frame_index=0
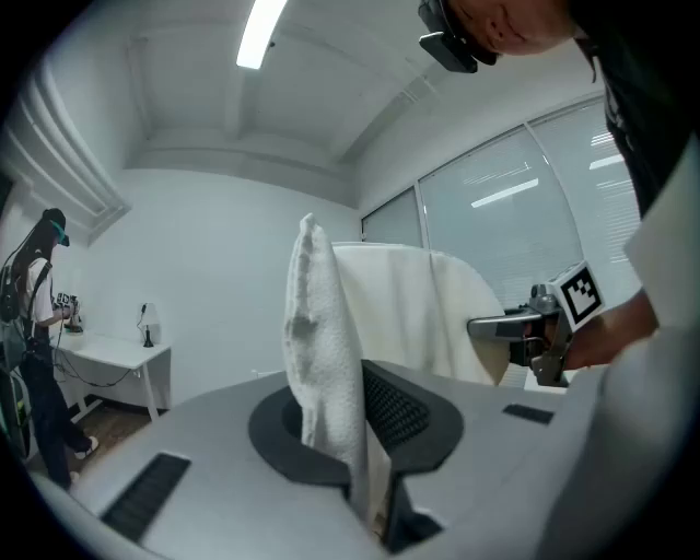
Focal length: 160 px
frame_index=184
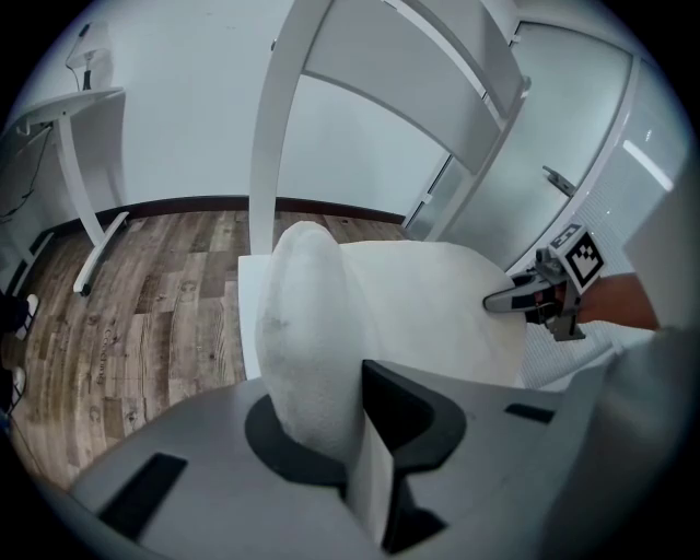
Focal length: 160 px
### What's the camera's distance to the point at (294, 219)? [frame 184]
3.4 ft

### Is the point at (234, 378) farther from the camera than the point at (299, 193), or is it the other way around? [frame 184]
The point at (299, 193)

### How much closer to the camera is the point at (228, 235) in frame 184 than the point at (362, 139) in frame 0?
4.7 ft

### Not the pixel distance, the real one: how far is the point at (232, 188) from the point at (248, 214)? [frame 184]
0.6 ft

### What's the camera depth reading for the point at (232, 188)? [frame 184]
2.7 ft

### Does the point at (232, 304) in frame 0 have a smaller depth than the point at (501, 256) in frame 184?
No

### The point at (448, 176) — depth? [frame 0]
4.0 ft

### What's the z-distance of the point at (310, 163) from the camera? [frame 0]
7.0 ft

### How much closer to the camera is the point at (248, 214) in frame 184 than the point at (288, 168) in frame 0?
3.5 ft

